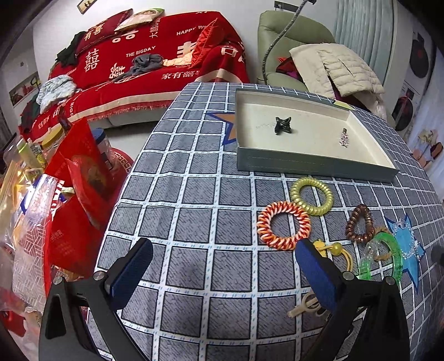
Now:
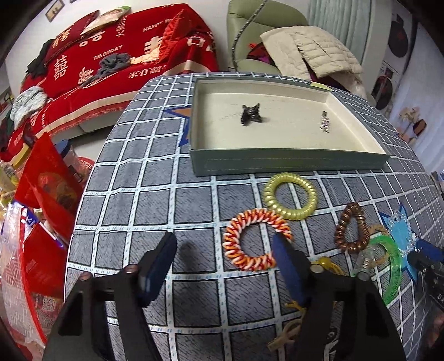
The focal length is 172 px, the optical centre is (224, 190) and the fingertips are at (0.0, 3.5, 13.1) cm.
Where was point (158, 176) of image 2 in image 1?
[204, 167]
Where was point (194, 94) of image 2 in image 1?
[235, 103]
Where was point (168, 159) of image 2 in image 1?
[213, 154]
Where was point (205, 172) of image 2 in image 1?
[246, 167]
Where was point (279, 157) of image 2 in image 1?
[305, 162]
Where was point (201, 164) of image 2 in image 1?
[244, 160]
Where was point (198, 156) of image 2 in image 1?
[242, 152]
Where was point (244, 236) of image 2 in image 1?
[275, 220]
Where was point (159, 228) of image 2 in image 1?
[206, 207]
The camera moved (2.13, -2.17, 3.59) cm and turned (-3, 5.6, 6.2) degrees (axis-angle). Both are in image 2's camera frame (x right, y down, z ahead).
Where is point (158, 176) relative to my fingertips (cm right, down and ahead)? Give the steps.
Match in image 1: (204, 167)
Lens distortion: too large to triangulate
Depth ~ 17.1 cm
Right of the camera ~ -6.9 cm
Down from the camera ~ -1.4 cm
Offset = (right, down, depth) - fingertips = (-6.9, -1.4, 17.1) - (0.0, 3.5, 13.1) = (-6.9, -4.9, 4.0) cm
Between the fingers? no
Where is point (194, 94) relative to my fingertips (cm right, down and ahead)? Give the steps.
Match in image 1: (235, 103)
Lens distortion: too large to triangulate
Depth ~ 22.6 cm
Right of the camera ~ -4.5 cm
Down from the camera ~ -14.3 cm
Offset = (right, down, depth) - fingertips = (-4.5, -14.3, 22.6) - (0.0, 3.5, 13.1) = (-4.5, -17.8, 9.5) cm
Between the fingers? no
